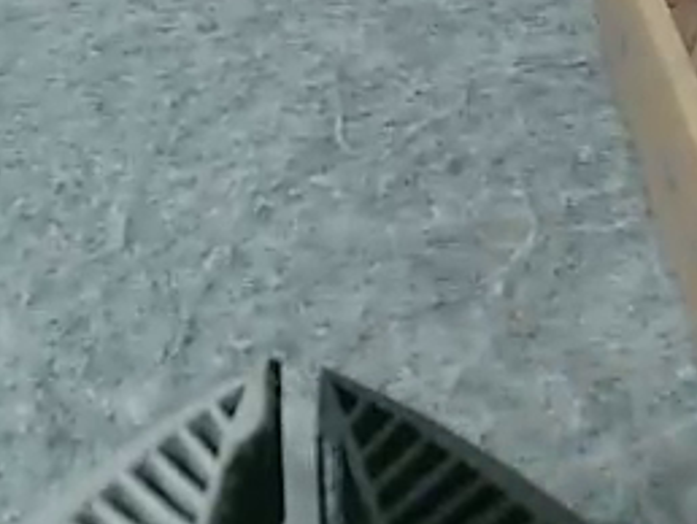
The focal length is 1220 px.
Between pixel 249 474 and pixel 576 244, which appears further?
pixel 576 244

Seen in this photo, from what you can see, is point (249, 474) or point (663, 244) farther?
point (663, 244)

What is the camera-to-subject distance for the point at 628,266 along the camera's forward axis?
26.4 cm

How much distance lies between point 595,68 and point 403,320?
9.4cm

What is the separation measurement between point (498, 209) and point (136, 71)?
0.124 meters

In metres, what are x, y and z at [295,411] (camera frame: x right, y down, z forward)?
(-0.011, 0.031, 0.253)

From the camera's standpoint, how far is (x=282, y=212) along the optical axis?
0.977 feet

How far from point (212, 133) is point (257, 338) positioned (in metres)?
0.076

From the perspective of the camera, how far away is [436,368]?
0.255m

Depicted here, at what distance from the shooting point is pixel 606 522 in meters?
0.223

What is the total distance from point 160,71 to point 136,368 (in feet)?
0.358

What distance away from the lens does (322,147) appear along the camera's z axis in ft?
1.023

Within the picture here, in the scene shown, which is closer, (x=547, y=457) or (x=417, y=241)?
(x=547, y=457)

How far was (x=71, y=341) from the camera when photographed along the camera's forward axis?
0.923ft

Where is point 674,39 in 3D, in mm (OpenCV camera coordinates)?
(63, -43, 231)

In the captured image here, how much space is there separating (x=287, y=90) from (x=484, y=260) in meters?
0.088

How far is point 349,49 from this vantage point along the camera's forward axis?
338mm

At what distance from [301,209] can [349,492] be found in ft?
0.607

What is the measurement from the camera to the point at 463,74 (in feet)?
1.053

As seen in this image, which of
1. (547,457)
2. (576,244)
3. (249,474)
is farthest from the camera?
(576,244)

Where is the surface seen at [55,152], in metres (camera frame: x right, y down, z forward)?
(-0.079, -0.030, 0.332)

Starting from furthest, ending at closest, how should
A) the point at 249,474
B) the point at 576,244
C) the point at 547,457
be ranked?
1. the point at 576,244
2. the point at 547,457
3. the point at 249,474

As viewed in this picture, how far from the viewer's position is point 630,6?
0.831ft
